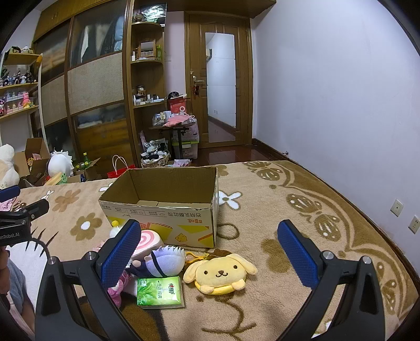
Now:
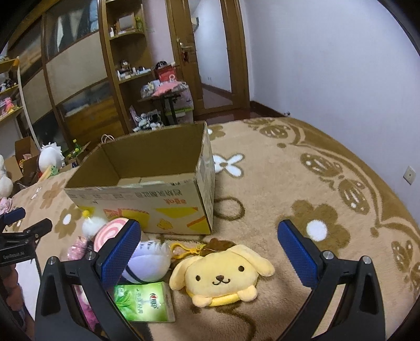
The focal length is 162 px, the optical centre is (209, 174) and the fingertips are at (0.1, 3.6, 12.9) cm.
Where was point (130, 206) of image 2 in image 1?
[159, 221]
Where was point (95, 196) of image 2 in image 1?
[131, 211]
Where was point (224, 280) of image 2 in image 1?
[223, 274]
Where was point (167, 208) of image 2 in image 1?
[188, 225]
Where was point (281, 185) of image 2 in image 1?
[268, 218]
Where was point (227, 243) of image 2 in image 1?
[226, 252]
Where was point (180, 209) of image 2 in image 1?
[197, 227]
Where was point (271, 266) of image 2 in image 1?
[255, 268]
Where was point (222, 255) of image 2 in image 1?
[223, 258]
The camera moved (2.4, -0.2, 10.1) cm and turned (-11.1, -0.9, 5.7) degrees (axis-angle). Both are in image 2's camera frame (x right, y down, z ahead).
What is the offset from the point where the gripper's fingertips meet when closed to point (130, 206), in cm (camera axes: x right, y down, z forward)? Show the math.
In image 1: (159, 221)
Lens distortion: too large to triangulate
Depth by eye ≈ 19.4 cm
Right of the camera ≈ -10.5 cm
Down from the camera ≈ 4.3 cm
Offset = (right, down, depth) − fingertips = (-10.5, 4.3, 19.4) − (0.1, 3.6, 12.9) = (-10.6, 0.7, 6.5) cm
Would the fingertips close on that exact spot? no
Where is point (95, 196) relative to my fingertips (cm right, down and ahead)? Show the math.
In image 1: (131, 211)
Lens distortion: too large to triangulate
Depth by eye ≈ 18.7 cm
Right of the camera ≈ -16.3 cm
Down from the camera ≈ 3.2 cm
Offset = (right, down, depth) − fingertips = (-16.3, 3.2, 18.7) − (0.1, 3.6, 12.9) = (-16.4, -0.4, 5.8) cm
Would the fingertips close on that exact spot? no
